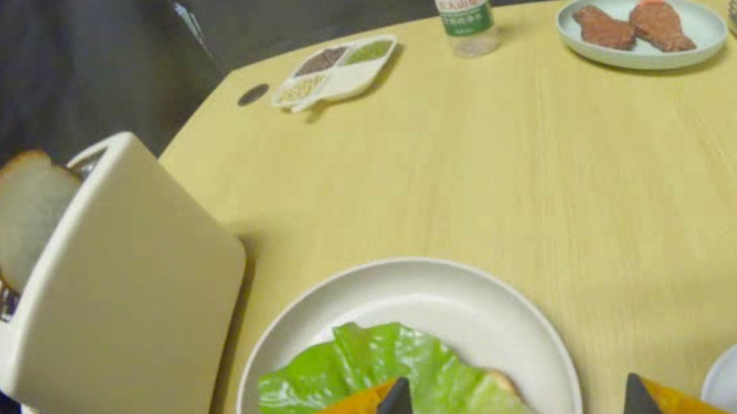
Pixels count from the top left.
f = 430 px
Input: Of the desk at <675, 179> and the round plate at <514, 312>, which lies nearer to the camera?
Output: round plate
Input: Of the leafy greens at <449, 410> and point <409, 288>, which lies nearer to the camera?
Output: leafy greens at <449, 410>
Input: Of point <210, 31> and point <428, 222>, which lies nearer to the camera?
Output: point <428, 222>
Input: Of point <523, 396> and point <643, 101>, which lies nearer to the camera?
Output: point <523, 396>
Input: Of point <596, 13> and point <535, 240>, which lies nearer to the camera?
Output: point <535, 240>
